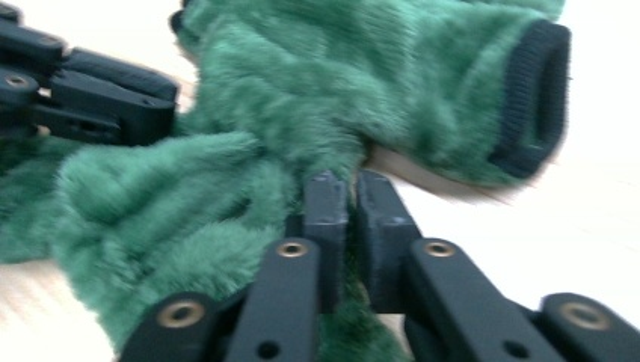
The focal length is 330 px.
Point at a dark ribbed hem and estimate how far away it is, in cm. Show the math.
Position in the image: (532, 122)
Opposite edges: (519, 176), (550, 22)
Apparent span = √((550 - 519)² + (176 - 22)²) = 157 px
Real span ≈ 4.7 cm
Depth = focal length × real span / apparent span = 330 × 4.7 / 157 = 9.9 cm
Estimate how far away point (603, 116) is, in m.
0.121
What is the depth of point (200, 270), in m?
0.086
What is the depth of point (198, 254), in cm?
8.8
